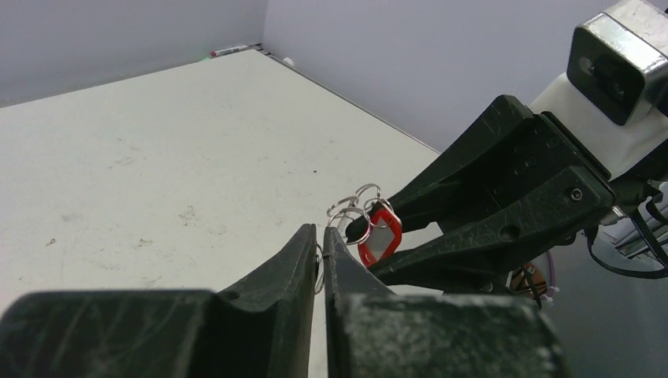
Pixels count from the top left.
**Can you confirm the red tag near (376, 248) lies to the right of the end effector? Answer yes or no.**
Yes.

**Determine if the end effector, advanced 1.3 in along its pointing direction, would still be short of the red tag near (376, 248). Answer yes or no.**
No.

